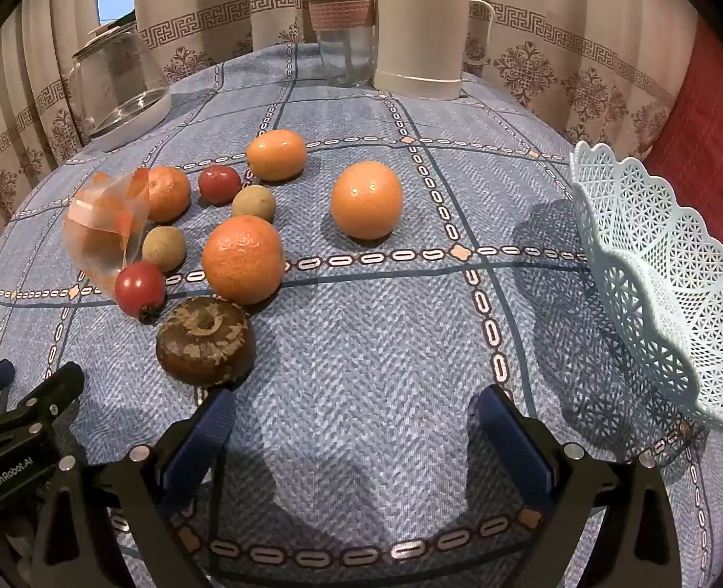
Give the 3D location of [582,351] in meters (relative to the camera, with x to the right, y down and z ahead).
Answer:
(0.108, 0.027, 0.116)

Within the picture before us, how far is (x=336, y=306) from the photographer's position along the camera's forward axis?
132 mm

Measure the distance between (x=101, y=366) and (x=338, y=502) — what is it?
134mm

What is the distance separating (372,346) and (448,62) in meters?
0.366

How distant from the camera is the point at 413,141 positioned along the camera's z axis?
225mm

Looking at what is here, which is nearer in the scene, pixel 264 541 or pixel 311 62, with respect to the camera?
pixel 264 541

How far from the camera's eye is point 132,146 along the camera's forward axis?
0.889 ft

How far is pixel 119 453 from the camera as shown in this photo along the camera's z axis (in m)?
0.084

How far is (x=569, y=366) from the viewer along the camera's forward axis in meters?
0.112

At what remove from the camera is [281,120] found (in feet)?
0.831

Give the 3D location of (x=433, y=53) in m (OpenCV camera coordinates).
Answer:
(0.089, -0.293, 0.271)

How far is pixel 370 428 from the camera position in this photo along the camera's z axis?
10.1 centimetres

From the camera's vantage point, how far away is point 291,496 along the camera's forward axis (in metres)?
0.083

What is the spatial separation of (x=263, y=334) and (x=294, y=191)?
0.341 feet

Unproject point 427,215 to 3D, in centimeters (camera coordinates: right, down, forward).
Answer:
(3.9, -4.6, 16.9)

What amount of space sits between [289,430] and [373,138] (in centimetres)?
22.2

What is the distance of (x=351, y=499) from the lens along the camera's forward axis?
0.273ft

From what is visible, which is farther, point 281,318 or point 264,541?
point 281,318

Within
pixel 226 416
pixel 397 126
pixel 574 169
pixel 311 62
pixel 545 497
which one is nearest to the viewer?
pixel 545 497

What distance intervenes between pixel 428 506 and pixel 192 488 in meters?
0.076

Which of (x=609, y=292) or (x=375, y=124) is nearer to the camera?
(x=609, y=292)

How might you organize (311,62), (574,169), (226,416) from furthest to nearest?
1. (311,62)
2. (574,169)
3. (226,416)

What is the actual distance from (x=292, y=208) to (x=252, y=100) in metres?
0.257
